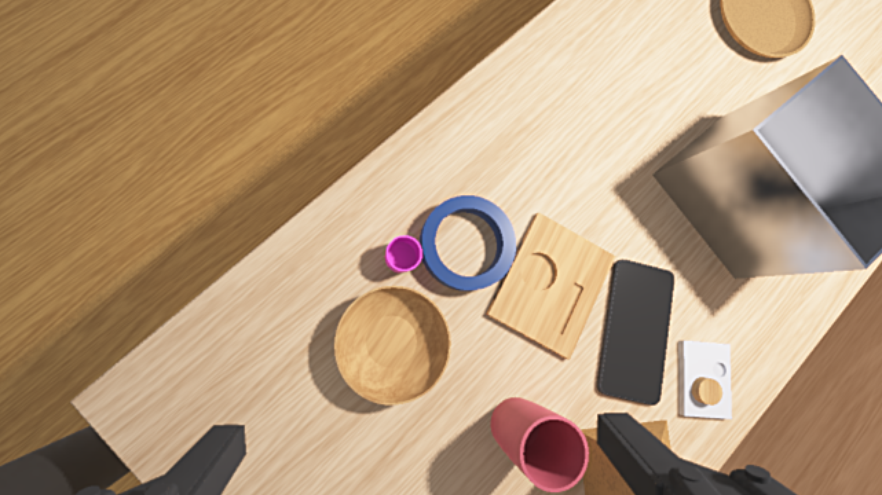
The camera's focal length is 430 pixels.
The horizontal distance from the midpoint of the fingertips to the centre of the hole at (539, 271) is 20 cm.
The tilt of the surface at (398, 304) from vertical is 59°.
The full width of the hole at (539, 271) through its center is 4 cm.
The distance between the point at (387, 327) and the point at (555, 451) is 21 cm.
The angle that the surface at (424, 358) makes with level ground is 30°.
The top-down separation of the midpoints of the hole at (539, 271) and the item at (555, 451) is 17 cm.
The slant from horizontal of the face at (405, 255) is 1°.
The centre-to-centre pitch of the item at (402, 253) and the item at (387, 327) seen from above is 9 cm.
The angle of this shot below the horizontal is 77°.
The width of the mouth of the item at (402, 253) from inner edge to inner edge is 3 cm.
